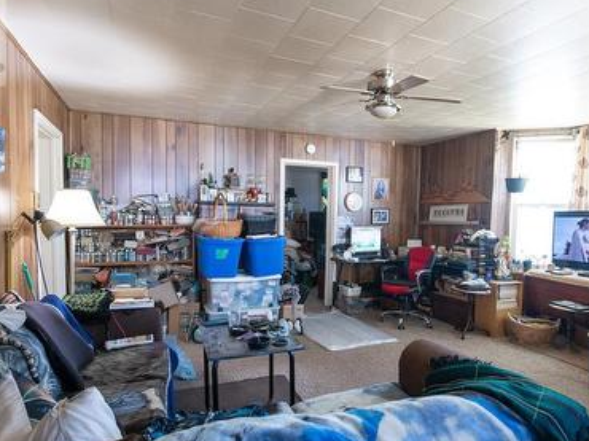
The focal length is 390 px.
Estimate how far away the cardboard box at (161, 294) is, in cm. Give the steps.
Edge pixels: (159, 283), (168, 308)
Actual size ~ 27.6 cm
Size in the image = sqrt((168 - 159)**2 + (308 - 283)**2) = 27 px
Distance from the camera = focal length * actual size / size in the image = 390 * 27.6 / 27 = 398.7 cm
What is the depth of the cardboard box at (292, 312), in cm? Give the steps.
Edge pixels: (280, 312), (305, 314)
Actual size ~ 30.3 cm
Size in the image = sqrt((305 - 280)**2 + (314 - 312)**2) = 25 px
Distance from the camera = focal length * actual size / size in the image = 390 * 30.3 / 25 = 472.7 cm
